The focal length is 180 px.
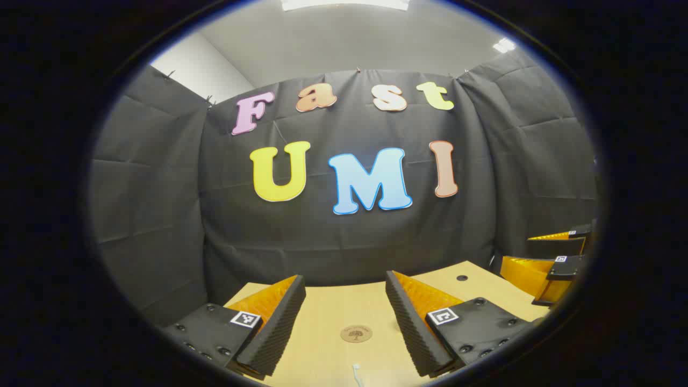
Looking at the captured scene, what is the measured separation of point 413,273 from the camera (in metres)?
0.81

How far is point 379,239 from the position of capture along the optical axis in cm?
82.8

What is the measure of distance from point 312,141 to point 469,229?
42.66 inches

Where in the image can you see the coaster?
(356, 334)

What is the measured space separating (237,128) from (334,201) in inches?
34.74

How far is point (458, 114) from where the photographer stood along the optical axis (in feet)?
2.76

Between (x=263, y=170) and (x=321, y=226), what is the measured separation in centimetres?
47.2

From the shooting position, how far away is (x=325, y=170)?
34.07 inches

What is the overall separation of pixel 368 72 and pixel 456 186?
107.3 cm

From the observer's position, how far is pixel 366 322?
1.327ft

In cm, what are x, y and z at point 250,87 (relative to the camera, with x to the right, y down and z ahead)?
(-133.7, -173.3, 164.8)

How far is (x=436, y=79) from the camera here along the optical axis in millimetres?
869

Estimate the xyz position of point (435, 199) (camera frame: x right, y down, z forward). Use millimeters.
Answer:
(488, 22, 826)

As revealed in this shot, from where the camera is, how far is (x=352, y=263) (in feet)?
2.70

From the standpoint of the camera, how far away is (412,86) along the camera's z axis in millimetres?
873
